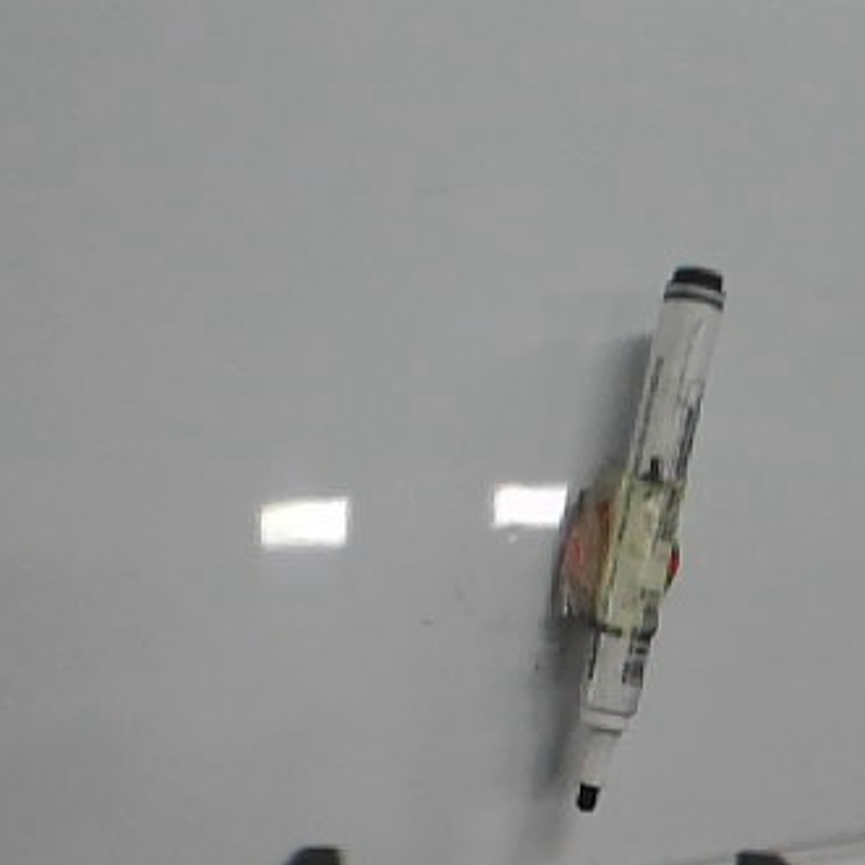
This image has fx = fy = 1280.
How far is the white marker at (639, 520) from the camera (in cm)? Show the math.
True size ≈ 13.5 cm
Opposite edges: (589, 807), (685, 267)
Apparent size = sqrt((685 - 589)^2 + (807 - 267)^2) = 548 px
Distance = focal length * true size / apparent size = 1280 * 13.5 / 548 = 31.5 cm
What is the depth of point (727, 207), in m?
0.344
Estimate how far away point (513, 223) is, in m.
0.328
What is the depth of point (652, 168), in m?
0.338
